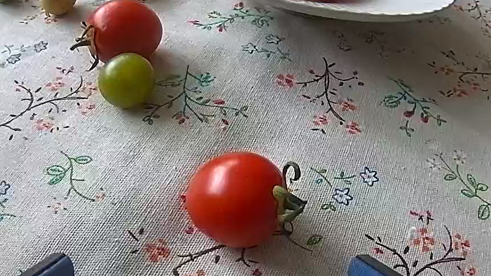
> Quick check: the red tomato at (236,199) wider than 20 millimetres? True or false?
True
